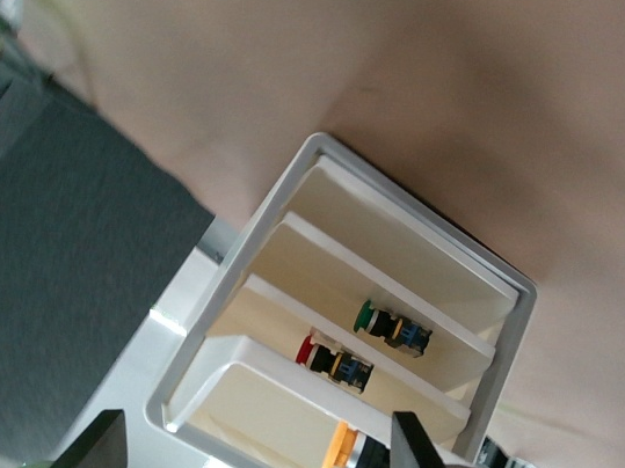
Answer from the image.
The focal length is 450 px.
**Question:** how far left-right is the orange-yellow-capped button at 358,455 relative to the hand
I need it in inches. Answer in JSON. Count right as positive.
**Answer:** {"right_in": 2.2}

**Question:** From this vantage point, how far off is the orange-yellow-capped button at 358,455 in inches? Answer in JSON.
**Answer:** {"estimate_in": 10.9}

